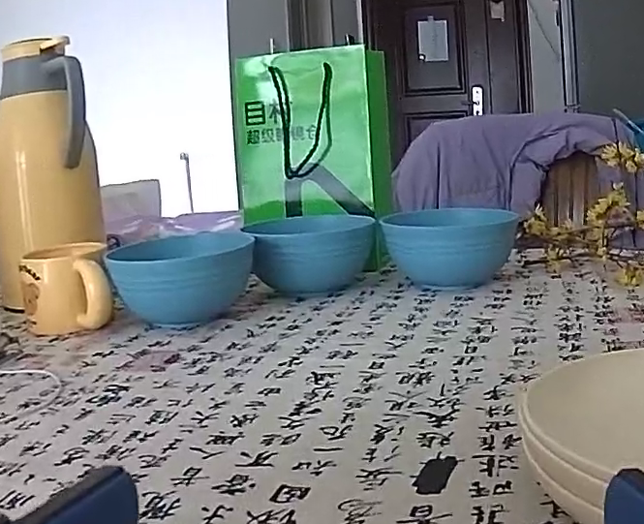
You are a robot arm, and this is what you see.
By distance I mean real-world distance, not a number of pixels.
[INFO] line length the spot at pixel (383,200) to the spot at pixel (15,451): 570 millimeters
[INFO] the spot at pixel (54,5) z distance from camera: 3213 millimeters
[INFO] farther object (the spot at pixel (164,521) | the spot at pixel (416,285)): the spot at pixel (416,285)
[INFO] the spot at pixel (15,451) distance to camera: 401 millimeters
[INFO] depth to the spot at pixel (383,200): 871 millimeters
[INFO] the spot at pixel (252,166) vs the spot at pixel (354,351) nearer: the spot at pixel (354,351)
[INFO] true distance the spot at pixel (54,5) to the spot at pixel (164,521): 3443 millimeters
